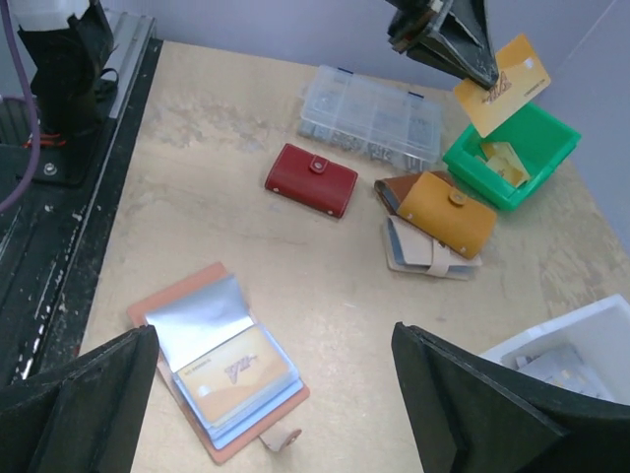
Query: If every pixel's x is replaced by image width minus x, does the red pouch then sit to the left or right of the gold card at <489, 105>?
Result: right
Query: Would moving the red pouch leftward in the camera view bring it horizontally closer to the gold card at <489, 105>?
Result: no
